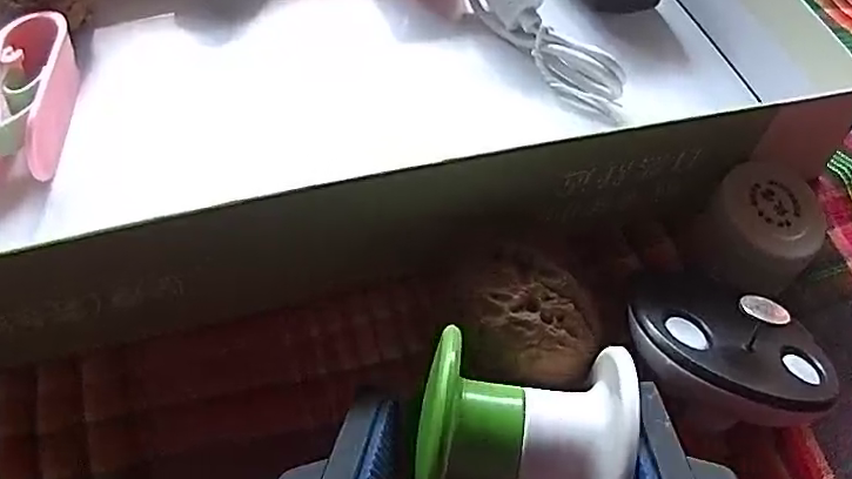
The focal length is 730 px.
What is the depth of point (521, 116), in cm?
18.2
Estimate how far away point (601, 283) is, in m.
0.155
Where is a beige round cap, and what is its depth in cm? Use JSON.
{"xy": [760, 222], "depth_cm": 14.9}
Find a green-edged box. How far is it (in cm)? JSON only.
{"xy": [315, 231], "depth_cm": 12.0}
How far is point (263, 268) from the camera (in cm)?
12.3
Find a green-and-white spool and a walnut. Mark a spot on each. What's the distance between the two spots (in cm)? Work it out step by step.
Green-and-white spool: pixel (522, 457), depth ≈ 10.5 cm
Walnut: pixel (528, 314), depth ≈ 12.2 cm
Offset in the image plane ≈ 2.0 cm
Depth offset = 12.2 - 10.5 = 1.7 cm
Straight-line distance = sqrt(offset in the image plane^2 + depth offset^2) = sqrt(2.0^2 + 1.7^2) = 2.6 cm
